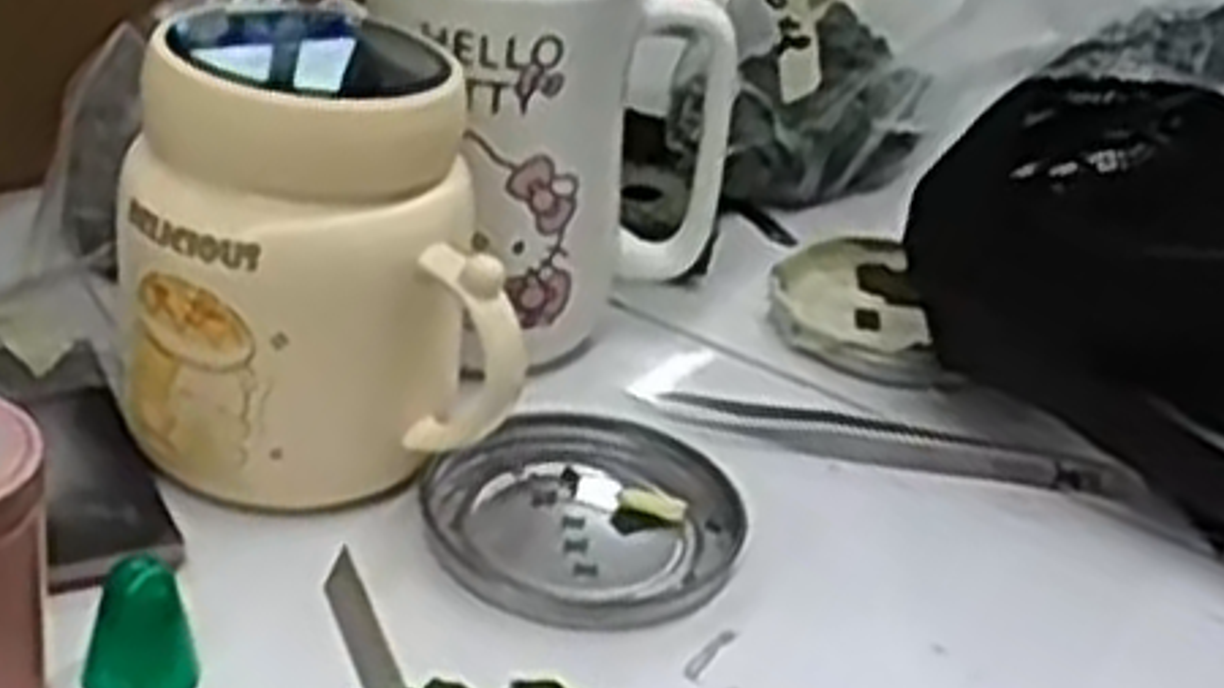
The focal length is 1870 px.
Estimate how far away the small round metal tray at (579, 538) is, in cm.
47.2
